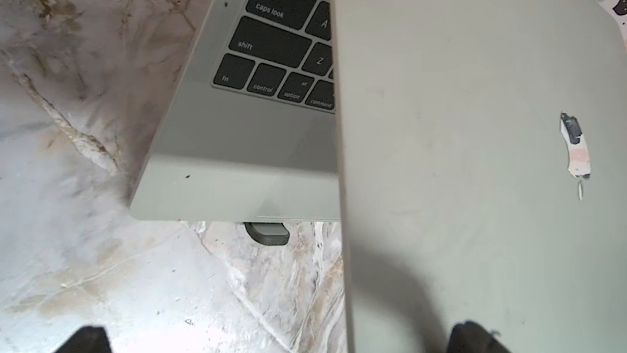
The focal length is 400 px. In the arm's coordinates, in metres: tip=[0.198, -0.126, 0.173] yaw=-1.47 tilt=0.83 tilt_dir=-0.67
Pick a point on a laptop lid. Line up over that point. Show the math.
Laptop lid: pixel (488, 119)
Going straight down, the gripper lands at: (284, 345)
Gap right in the picture ≈ 0.080 m
Gap up in the picture ≈ 0.053 m
Picture right, in the arm's axes = (cos(yaw), sin(yaw)) = (cos(-1.47), sin(-1.47)) = (0.101, -0.995)
Picture up, in the arm's axes = (-sin(yaw), cos(yaw)) = (0.995, 0.101)
Move = gap right × picture right + gap up × picture up = 0.080 × (0.101, -0.995) + 0.053 × (0.995, 0.101) = (0.061, -0.074) m
Target = tip + move = (0.198, -0.126) + (0.061, -0.074) = (0.259, -0.200) m
Length of the move = √(0.061² + (-0.074)²) = 0.096 m
Lined up before the move (within 0.02 m)? 0.096 ≥ 0.02, so no
